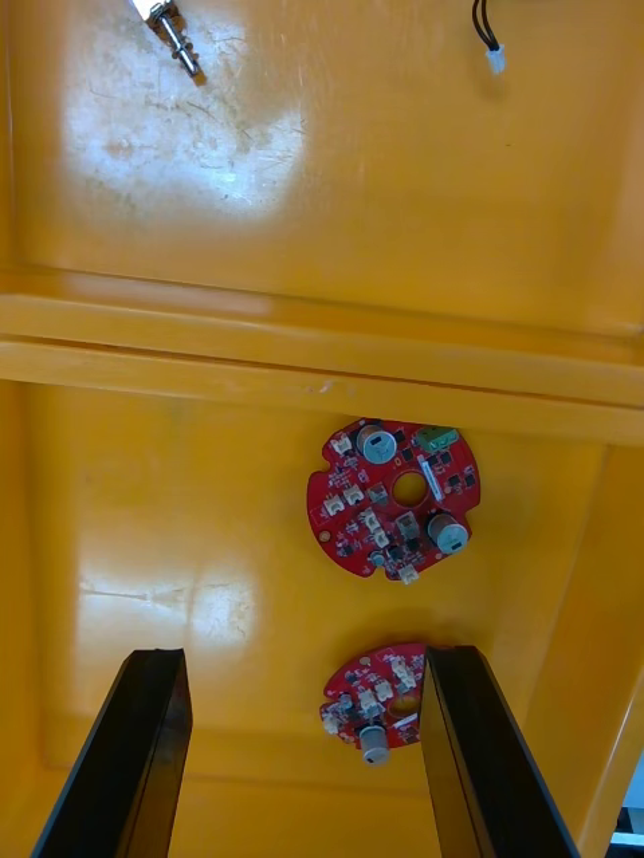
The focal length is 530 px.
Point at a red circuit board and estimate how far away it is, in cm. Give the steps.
Pixel: (455, 475)
Opposite edges: (307, 491), (471, 508)
Size in pixels = √((471 − 307)² + (508 − 491)²) = 165 px
Physical size ≈ 8.9 cm
Distance = focal length × physical size ÷ size in pixels = 530 × 8.9 ÷ 165 = 28.6 cm
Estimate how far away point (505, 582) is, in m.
0.30
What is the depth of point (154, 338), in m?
0.19
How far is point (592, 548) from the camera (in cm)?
28.0
